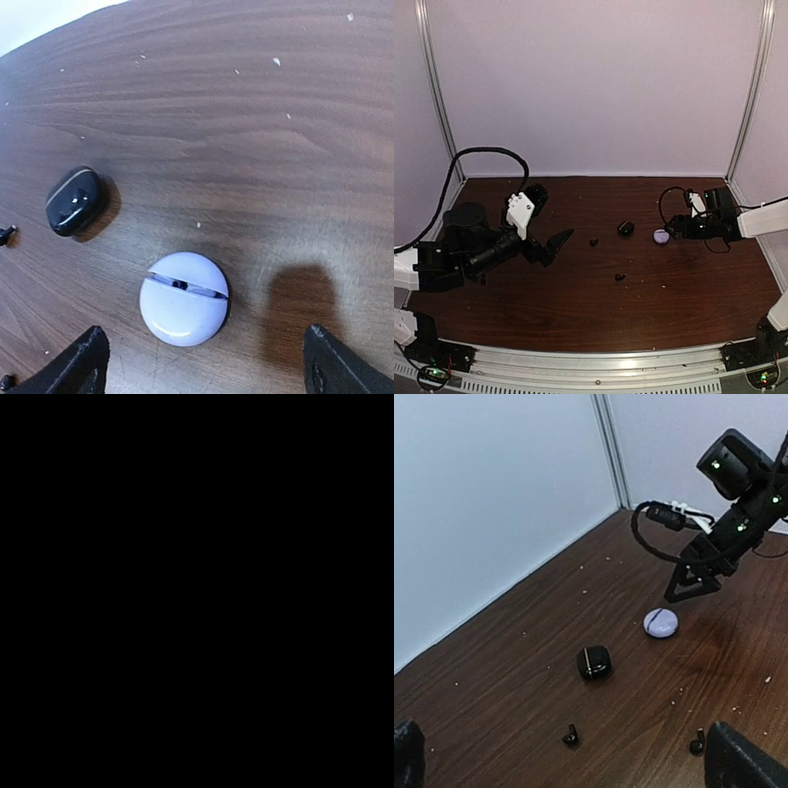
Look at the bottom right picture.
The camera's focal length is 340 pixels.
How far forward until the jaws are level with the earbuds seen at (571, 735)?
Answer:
19.6 cm
